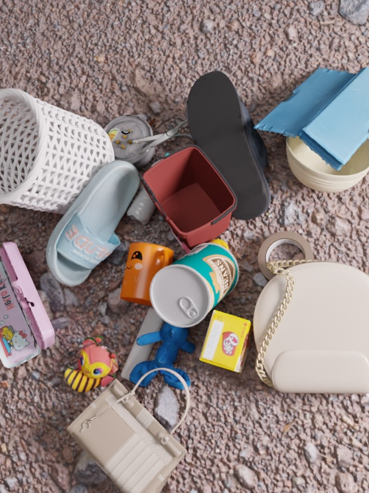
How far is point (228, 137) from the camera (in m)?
1.075
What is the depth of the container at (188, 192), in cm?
103.6
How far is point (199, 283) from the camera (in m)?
0.967
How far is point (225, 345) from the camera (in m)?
0.986
